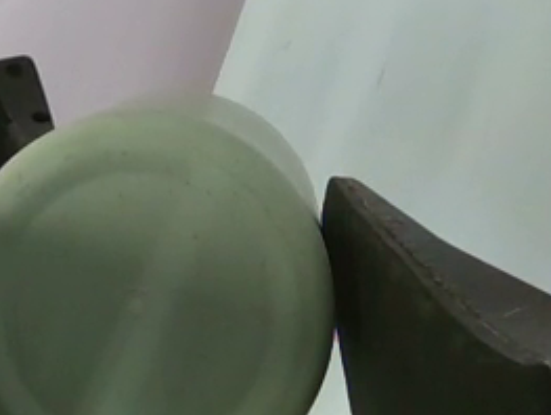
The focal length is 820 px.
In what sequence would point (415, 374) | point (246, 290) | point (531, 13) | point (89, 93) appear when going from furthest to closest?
point (89, 93) → point (531, 13) → point (246, 290) → point (415, 374)

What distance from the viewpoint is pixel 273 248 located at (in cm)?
12.5

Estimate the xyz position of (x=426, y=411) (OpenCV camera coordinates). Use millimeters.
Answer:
(17, 23, 101)

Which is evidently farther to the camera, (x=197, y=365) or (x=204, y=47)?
(x=204, y=47)

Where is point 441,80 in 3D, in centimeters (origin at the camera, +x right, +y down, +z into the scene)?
(10.8, -8.5, 55.5)

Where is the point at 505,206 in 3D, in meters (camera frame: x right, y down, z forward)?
(0.129, -0.002, 0.491)

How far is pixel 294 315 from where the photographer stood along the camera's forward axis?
12.7 centimetres

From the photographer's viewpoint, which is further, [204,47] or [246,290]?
[204,47]

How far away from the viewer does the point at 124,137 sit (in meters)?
0.123

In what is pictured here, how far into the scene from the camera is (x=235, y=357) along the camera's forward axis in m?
0.127

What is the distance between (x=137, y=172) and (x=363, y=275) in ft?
0.121

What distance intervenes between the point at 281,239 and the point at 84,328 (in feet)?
0.107

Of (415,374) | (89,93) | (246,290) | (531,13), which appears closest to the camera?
(415,374)

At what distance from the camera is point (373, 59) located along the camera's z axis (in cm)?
61.8

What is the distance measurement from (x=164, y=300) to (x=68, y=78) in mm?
719

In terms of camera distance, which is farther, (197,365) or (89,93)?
(89,93)

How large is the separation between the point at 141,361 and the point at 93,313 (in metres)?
0.010

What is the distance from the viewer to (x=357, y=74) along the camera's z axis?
2.071 ft

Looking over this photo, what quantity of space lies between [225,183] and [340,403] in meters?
0.468

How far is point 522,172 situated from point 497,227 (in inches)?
1.34

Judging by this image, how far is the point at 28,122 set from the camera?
307 millimetres

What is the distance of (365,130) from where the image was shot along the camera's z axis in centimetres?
60.7

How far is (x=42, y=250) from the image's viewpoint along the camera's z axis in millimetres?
123
